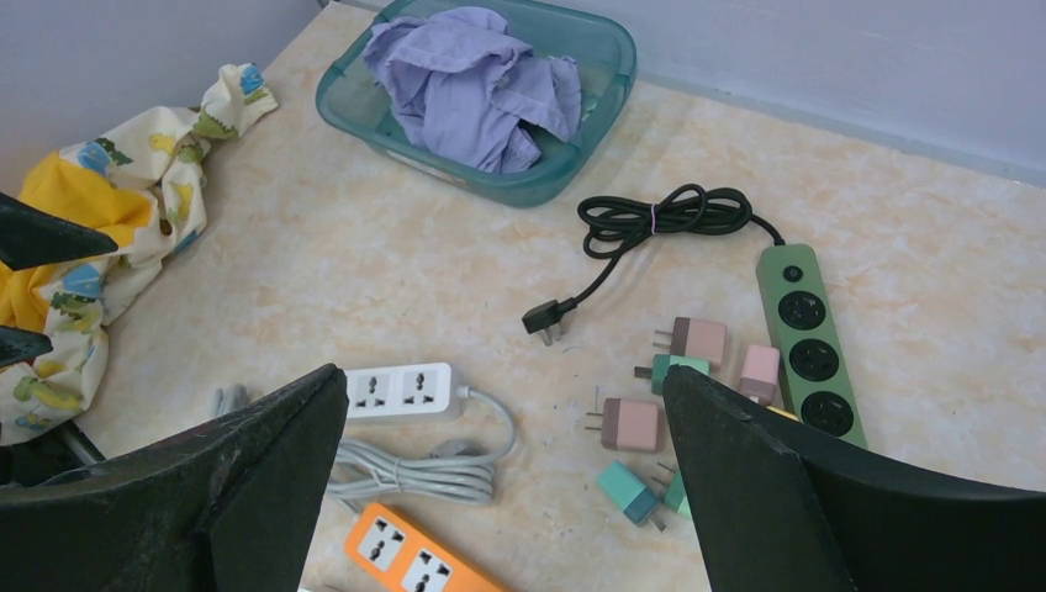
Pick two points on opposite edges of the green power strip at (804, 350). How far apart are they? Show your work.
Actual span: about 4.8 cm
Endpoints: (781, 357), (839, 341)
Span in the image = sqrt((839 - 781)^2 + (357 - 341)^2) = 60 px
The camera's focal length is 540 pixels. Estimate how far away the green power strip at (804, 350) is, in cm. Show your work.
Distance = focal length * actual span / span in the image = 540 * 4.8 / 60 = 43.2 cm
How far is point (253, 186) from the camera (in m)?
0.727
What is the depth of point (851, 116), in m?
0.557
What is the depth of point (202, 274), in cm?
67.6
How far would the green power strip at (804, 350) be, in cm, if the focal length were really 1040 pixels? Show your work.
Distance = focal length * actual span / span in the image = 1040 * 4.8 / 60 = 83.2 cm
